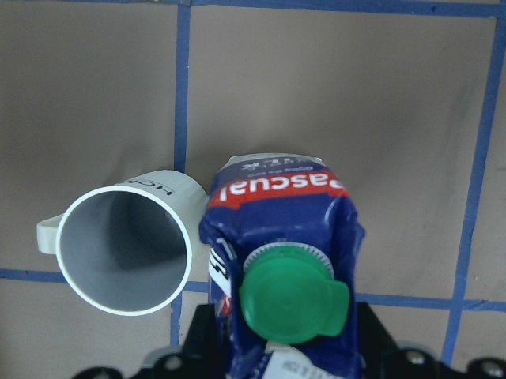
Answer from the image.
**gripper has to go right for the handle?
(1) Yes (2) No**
2

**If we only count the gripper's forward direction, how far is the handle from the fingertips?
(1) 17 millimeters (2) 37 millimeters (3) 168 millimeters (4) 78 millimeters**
4

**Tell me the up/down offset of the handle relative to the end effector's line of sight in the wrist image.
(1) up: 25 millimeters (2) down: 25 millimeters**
1

